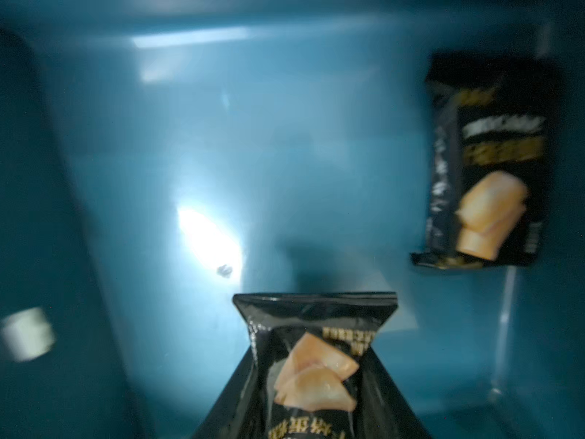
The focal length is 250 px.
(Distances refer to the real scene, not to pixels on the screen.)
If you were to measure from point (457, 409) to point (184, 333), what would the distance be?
0.497 feet

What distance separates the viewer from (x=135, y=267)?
11.5 cm

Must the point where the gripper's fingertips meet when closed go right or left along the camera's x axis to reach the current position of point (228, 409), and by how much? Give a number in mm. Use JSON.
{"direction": "left", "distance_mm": 22}

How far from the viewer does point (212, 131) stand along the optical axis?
0.335ft

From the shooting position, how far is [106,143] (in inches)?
4.01

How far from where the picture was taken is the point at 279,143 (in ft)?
0.339

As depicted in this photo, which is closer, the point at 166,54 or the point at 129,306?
the point at 166,54

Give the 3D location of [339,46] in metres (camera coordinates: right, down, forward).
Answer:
(0.019, -0.064, 0.095)

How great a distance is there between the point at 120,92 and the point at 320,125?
7.9cm

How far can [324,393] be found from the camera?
0.068 metres

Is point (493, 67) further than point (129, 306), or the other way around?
point (129, 306)

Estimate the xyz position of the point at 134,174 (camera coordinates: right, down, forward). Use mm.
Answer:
(-65, -18, 105)

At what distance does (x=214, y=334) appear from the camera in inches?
4.90

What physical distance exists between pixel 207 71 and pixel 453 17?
0.327ft

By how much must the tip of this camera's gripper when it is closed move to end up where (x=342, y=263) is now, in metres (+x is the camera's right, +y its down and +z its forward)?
(0.018, -0.030, 0.020)

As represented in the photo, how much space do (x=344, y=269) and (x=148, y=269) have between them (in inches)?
3.54

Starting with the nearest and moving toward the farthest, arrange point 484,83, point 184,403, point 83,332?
point 484,83, point 83,332, point 184,403

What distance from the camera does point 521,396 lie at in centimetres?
12.0

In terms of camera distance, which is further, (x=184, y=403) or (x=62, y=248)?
(x=184, y=403)

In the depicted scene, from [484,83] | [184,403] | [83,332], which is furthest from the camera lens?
[184,403]

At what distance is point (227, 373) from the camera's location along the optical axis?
13.0 cm

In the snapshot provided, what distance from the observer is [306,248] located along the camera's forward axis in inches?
4.47

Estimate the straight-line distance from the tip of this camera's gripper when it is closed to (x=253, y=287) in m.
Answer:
0.038

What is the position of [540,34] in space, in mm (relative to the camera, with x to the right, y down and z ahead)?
(101, -70, 93)

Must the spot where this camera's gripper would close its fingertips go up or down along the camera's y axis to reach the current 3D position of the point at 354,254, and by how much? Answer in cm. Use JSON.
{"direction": "up", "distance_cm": 3.4}

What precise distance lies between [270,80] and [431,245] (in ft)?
0.313

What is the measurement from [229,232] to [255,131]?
0.043m
